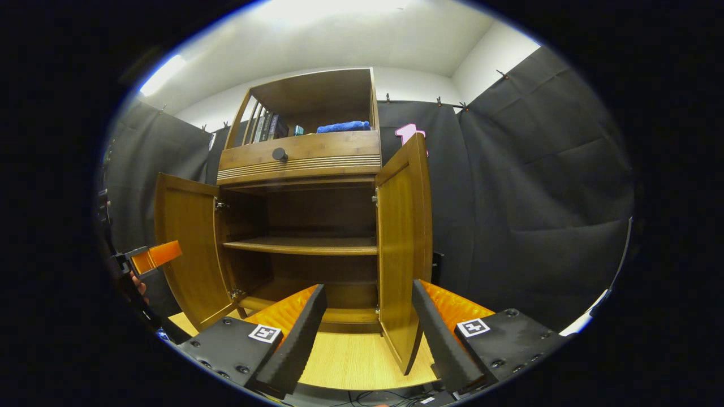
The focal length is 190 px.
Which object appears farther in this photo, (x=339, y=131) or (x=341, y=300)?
(x=341, y=300)

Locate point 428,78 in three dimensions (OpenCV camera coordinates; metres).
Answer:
(0.751, -1.694, 1.466)

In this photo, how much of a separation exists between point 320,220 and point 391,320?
64.5 cm

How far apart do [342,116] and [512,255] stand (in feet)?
3.950

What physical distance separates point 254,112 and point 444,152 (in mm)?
1100

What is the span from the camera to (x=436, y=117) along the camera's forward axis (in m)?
1.006

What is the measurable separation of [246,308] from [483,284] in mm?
1190

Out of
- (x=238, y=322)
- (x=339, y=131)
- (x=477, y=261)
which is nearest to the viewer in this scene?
(x=238, y=322)

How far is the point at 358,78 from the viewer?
604 mm

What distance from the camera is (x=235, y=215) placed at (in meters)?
0.595

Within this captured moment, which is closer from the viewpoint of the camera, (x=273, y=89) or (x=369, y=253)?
(x=369, y=253)

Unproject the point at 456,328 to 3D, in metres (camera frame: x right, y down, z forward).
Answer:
(0.047, 0.069, 0.063)

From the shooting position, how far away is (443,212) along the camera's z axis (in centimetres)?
96.4

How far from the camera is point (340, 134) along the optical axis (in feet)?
1.562

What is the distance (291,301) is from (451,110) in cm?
141.7

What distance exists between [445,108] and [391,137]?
51.7 cm

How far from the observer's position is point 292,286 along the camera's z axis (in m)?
0.753

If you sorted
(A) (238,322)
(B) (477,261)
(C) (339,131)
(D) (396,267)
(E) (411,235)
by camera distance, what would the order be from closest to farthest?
(A) (238,322)
(E) (411,235)
(D) (396,267)
(C) (339,131)
(B) (477,261)

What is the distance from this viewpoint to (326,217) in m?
0.872

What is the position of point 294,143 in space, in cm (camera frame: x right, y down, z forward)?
(-20.4, -21.8, 48.4)

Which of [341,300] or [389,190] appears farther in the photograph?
[341,300]

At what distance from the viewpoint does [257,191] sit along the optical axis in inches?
26.32

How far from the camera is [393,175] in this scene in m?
0.294
